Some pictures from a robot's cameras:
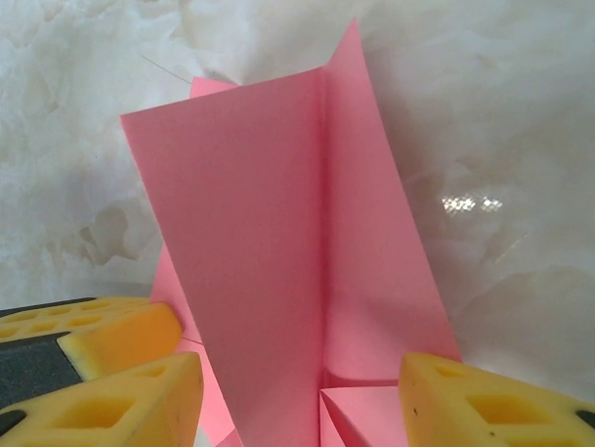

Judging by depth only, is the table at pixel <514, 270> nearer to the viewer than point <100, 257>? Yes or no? yes
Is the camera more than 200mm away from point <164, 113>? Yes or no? no
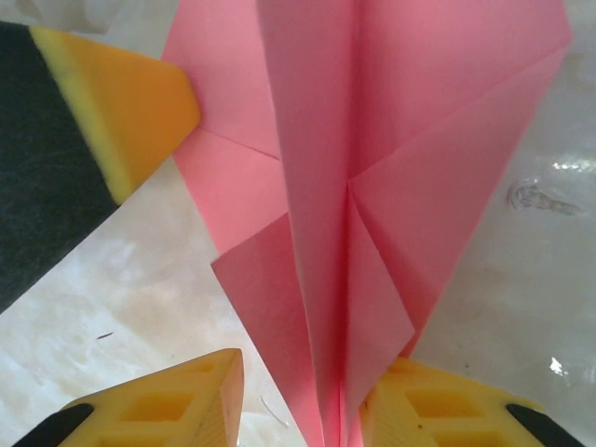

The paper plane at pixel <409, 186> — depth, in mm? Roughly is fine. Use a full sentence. From the lens, the paper plane at pixel <409, 186> is about 88mm away.
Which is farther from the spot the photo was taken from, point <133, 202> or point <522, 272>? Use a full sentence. Measured from the camera, the farther of point <133, 202> and point <522, 272> is point <133, 202>.
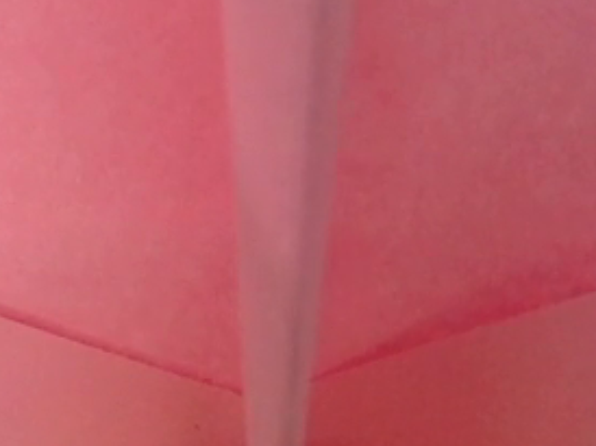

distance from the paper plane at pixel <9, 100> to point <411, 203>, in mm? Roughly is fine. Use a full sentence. distance from the paper plane at pixel <9, 100> to point <411, 203> is roughly 51mm
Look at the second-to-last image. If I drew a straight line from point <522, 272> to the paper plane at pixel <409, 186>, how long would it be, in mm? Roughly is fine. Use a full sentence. Taking depth into account, point <522, 272> and the paper plane at pixel <409, 186> are 34mm apart.
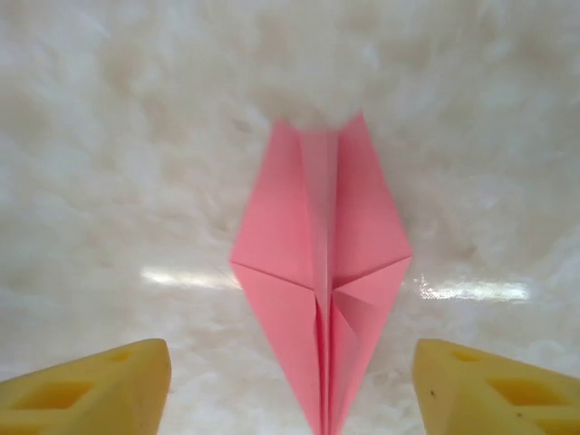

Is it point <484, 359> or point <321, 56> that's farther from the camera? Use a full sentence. As for point <484, 359> and point <321, 56>, the farther away is point <321, 56>.
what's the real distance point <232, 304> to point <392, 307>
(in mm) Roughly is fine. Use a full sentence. Point <392, 307> lies at a distance from point <232, 304> of about 100mm.
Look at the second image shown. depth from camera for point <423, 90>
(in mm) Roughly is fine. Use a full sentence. Point <423, 90> is at a depth of 87mm.
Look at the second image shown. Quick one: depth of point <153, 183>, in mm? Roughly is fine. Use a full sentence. Measured from the camera, point <153, 183> is 124mm away.
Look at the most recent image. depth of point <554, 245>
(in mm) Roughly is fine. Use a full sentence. The camera is separated from point <554, 245> by 208mm.
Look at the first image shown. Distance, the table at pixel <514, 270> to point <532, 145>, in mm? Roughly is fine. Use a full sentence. As the crow flies, the table at pixel <514, 270> to point <532, 145> is 32mm.
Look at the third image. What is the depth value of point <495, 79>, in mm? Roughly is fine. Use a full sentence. The distance between the lens and point <495, 79> is 107mm.
